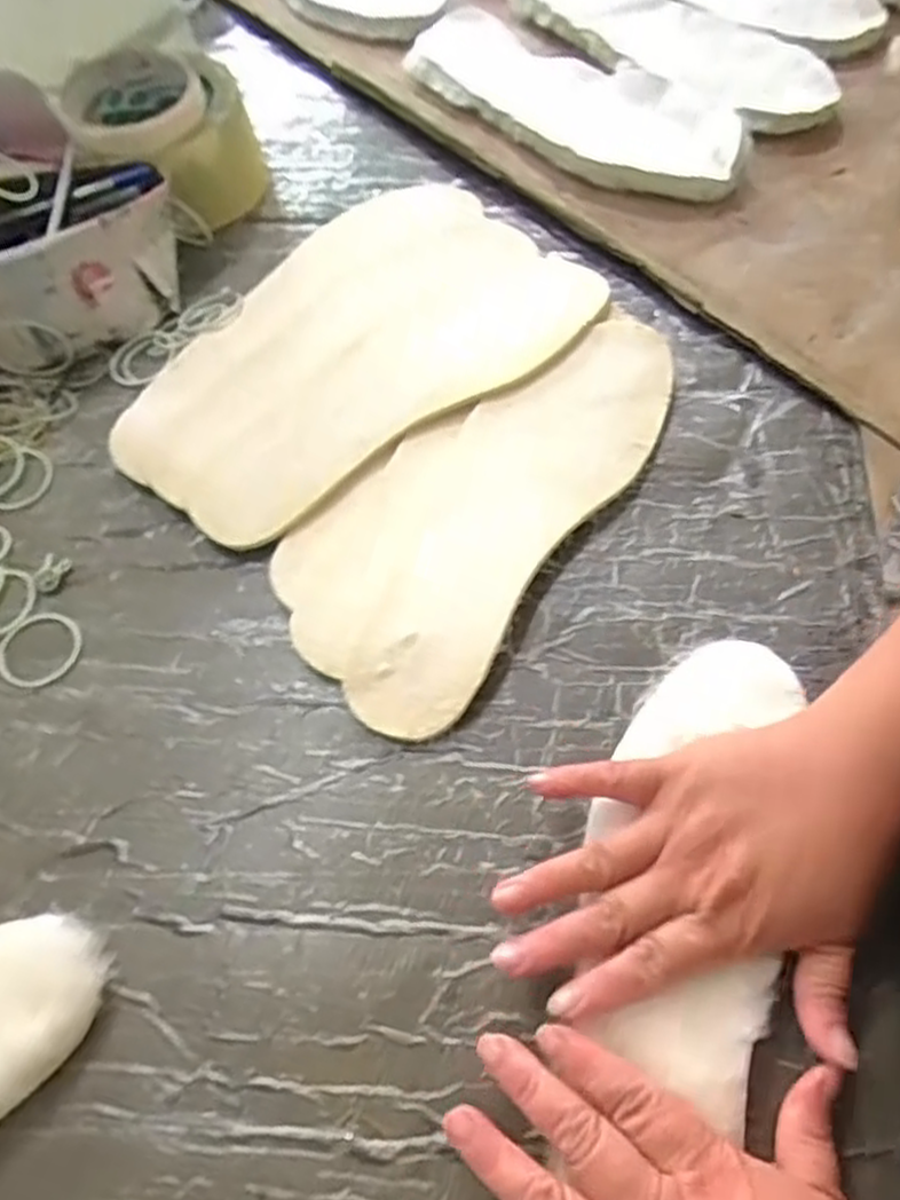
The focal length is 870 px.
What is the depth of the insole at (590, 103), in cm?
61.2
